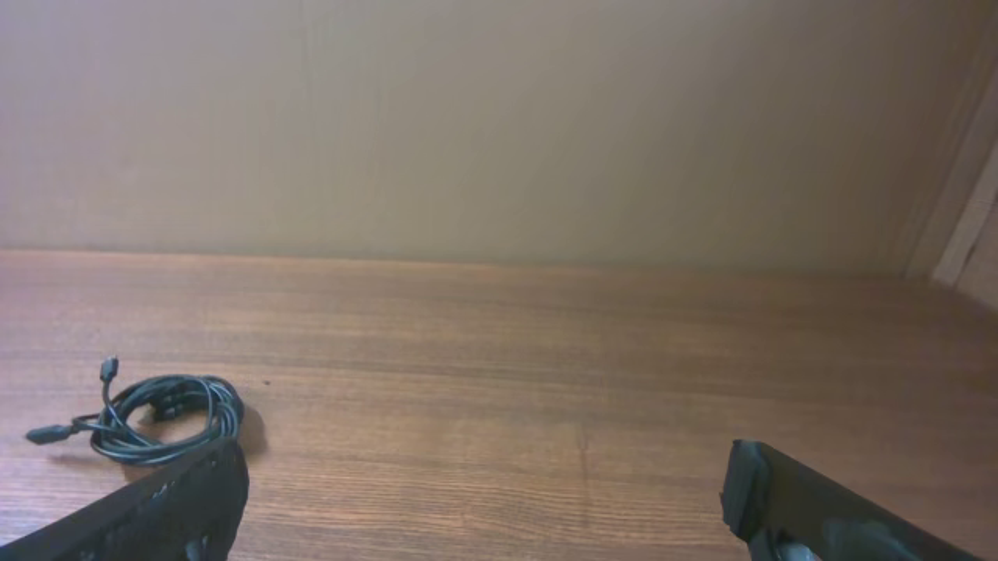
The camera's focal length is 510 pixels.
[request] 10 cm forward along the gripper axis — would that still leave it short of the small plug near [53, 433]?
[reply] Yes
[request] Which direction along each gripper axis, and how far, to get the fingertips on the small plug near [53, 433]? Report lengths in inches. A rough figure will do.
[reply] Left 12 in / down 6 in / forward 7 in
